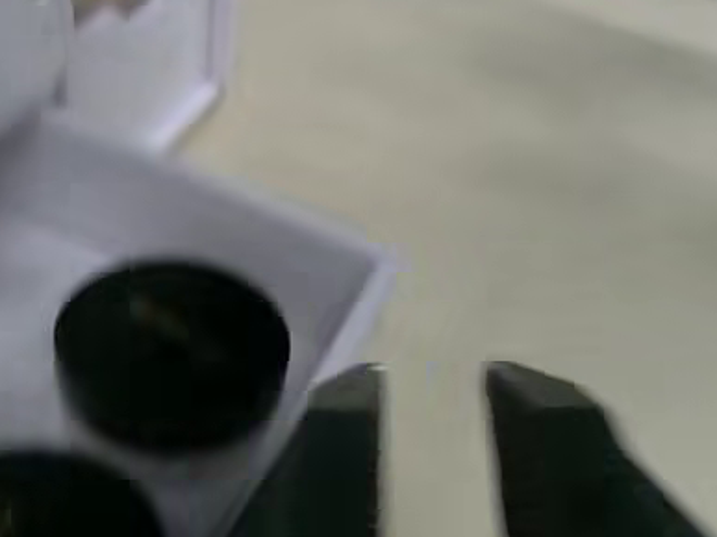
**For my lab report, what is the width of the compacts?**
About 5 centimetres across.

